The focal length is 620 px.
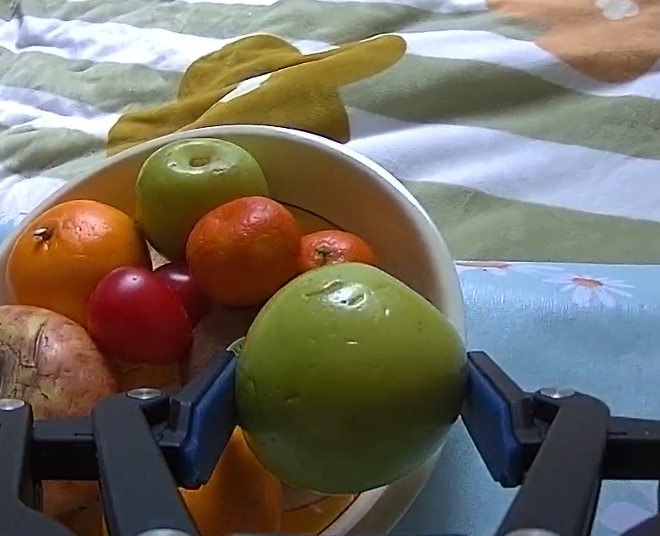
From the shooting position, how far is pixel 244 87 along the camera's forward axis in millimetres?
602

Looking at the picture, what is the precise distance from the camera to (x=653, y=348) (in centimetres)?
21.0

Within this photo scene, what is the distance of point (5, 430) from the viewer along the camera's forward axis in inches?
3.23

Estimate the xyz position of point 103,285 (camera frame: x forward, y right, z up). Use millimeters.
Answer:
(200, -75, -7)

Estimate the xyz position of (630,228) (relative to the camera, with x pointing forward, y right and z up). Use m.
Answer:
(0.447, 0.232, 0.027)

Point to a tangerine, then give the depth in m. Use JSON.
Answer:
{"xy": [245, 250], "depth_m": 0.198}

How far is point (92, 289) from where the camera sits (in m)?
0.217

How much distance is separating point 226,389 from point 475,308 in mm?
135

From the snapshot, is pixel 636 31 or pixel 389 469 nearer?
pixel 389 469

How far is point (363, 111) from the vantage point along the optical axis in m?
0.549

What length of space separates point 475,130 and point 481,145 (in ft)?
0.063

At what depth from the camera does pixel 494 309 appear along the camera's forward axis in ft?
0.764

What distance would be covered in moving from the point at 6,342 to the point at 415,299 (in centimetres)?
12.6

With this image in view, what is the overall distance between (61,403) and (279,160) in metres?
0.135

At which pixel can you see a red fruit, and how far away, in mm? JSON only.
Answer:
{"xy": [135, 313], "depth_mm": 196}

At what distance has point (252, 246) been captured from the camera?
0.198 m

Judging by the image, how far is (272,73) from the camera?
1.945 feet

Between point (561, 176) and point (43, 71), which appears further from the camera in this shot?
point (43, 71)

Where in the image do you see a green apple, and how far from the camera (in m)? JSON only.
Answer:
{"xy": [199, 187], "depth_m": 0.224}

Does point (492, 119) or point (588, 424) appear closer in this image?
point (588, 424)

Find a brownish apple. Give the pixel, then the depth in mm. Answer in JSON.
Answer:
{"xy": [1, 363], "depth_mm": 172}
